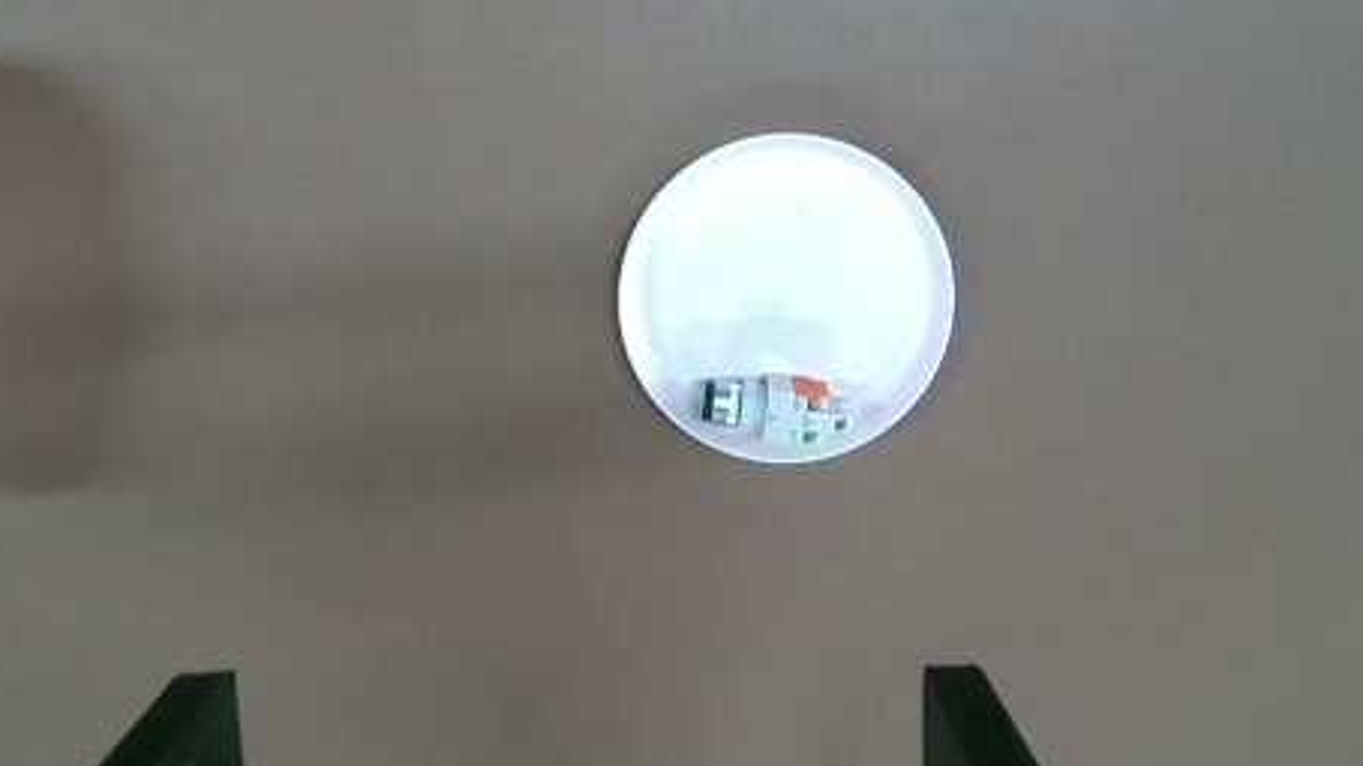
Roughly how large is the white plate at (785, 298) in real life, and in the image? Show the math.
Physical size ≈ 18.7 cm
Edge pixels: (619, 298), (956, 298)
Size in pixels = 956 − 619 = 337 px
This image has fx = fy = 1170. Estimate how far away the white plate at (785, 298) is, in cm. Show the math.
Distance = focal length × physical size / size in pixels = 1170 × 18.7 / 337 = 64.9 cm
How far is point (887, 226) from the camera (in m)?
0.647
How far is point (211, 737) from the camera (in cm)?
14.1
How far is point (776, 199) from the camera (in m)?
0.649
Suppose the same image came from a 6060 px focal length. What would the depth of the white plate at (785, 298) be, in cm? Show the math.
Distance = focal length × physical size / size in pixels = 6060 × 18.7 / 337 = 336.3 cm
